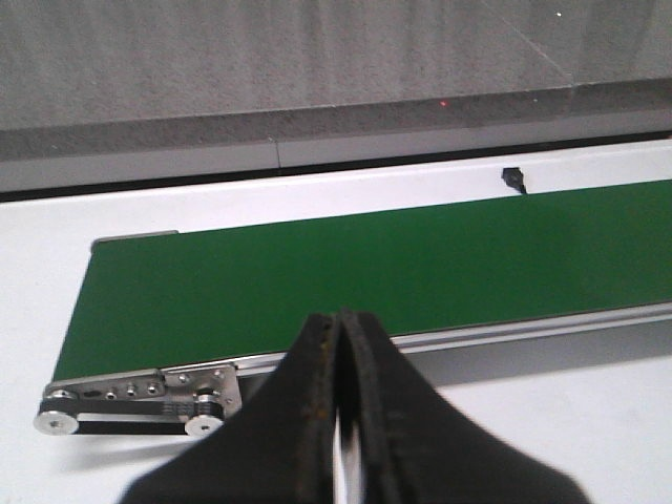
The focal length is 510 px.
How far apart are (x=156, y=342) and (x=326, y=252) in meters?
0.157

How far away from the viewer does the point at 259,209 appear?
0.622 metres

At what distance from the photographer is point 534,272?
42.8 cm

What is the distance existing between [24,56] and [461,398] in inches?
28.19

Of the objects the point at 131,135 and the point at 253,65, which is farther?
the point at 253,65

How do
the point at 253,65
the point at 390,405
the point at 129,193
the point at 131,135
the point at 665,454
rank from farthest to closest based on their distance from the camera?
the point at 253,65 → the point at 129,193 → the point at 131,135 → the point at 665,454 → the point at 390,405

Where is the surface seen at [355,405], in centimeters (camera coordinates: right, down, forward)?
(0.3, 3.1, 9.1)

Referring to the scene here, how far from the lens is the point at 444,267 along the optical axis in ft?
1.433

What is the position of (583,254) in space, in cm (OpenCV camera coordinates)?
(21.0, 2.2, 44.2)

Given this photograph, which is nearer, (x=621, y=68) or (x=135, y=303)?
(x=135, y=303)

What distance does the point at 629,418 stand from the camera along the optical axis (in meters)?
0.401

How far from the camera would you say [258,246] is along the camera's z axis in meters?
0.466

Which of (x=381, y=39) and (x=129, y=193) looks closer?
(x=129, y=193)

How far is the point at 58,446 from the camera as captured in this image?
0.399 meters

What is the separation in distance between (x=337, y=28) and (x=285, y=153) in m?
0.213

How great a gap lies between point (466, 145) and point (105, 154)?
1.499ft

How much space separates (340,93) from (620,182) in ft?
1.182

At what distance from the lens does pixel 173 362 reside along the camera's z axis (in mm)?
373

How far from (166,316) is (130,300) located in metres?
0.037

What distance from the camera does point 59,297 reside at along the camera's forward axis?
51.9 centimetres

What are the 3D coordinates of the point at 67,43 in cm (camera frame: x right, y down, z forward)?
(-37.3, -25.7, 72.0)

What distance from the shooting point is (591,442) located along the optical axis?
1.272 ft

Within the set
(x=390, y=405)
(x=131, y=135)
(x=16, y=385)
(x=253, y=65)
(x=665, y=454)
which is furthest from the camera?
(x=253, y=65)
